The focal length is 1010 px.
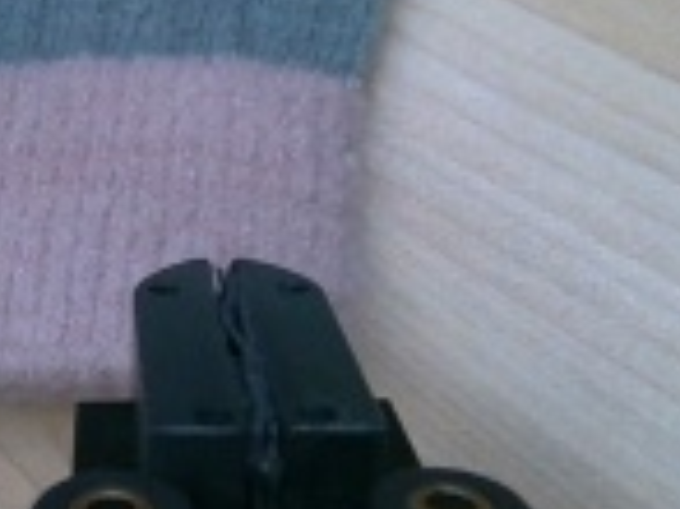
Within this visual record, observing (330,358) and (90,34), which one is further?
(90,34)

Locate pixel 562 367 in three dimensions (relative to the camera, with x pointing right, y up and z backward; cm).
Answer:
(3.0, -1.6, -14.9)

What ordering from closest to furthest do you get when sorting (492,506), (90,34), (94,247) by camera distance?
(492,506)
(94,247)
(90,34)

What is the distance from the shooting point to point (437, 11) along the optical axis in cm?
17.0

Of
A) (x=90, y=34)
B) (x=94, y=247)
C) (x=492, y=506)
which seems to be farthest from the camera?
(x=90, y=34)

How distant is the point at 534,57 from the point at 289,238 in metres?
0.055

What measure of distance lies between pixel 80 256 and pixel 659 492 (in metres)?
0.083

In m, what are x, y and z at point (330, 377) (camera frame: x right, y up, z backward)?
(-0.001, -0.010, -0.082)

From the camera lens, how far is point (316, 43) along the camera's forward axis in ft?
0.530

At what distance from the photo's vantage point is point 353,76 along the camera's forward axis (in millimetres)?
161

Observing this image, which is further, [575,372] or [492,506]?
[575,372]

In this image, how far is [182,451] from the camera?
0.244ft

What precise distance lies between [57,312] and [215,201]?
0.027 m

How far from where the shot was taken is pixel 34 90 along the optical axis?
153mm

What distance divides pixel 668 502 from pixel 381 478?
8.0 cm

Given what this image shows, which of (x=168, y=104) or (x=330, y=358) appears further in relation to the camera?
(x=168, y=104)

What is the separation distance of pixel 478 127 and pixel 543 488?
2.16 inches

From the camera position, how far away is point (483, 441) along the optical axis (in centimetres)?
14.5

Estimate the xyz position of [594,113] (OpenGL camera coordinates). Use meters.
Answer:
(0.037, 0.021, -0.164)

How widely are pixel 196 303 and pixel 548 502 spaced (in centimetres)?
6.9

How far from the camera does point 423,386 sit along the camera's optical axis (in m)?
0.147

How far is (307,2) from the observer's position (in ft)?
0.540

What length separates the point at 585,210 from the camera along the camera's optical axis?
0.518 feet
